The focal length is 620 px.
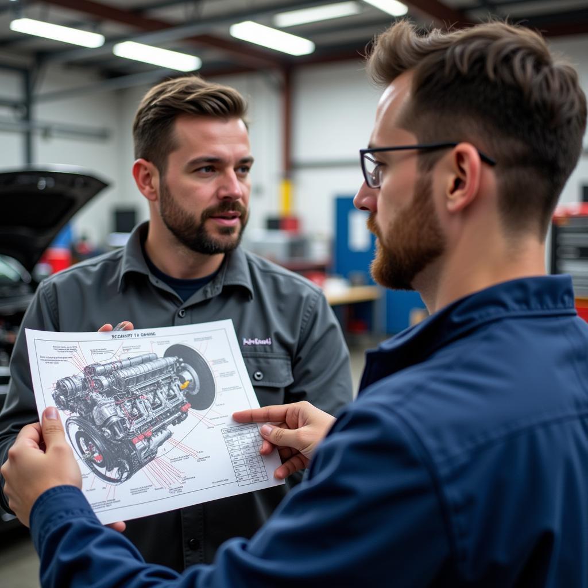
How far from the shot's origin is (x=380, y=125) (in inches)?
38.6

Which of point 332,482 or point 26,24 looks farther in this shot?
point 26,24

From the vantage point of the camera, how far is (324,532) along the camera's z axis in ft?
2.30

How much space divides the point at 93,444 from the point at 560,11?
8881 millimetres

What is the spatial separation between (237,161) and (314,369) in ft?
2.12

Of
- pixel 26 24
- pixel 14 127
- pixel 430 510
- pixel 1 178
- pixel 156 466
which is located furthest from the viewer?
pixel 14 127

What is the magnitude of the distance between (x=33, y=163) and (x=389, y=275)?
11263 millimetres

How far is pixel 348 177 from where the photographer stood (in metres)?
10.1

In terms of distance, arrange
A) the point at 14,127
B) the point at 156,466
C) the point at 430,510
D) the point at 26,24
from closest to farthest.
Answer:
the point at 430,510, the point at 156,466, the point at 26,24, the point at 14,127

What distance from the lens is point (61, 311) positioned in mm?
1560

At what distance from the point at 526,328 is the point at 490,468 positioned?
0.67 feet

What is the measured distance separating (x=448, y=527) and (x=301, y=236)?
857 cm

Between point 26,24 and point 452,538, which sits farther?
point 26,24

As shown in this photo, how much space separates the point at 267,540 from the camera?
2.43 feet

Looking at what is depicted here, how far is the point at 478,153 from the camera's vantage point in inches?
33.0

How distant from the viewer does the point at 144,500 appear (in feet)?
3.63

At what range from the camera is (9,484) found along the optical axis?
100cm

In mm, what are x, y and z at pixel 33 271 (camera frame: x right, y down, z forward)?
(-1371, -119, 3242)

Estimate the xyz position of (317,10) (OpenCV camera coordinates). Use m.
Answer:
(0.30, -3.56, 7.72)

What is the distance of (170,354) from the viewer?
131cm

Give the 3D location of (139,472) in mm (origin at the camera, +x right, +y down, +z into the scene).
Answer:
(-284, 328, 1134)

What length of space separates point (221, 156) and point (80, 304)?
569 mm

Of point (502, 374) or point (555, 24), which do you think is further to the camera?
point (555, 24)
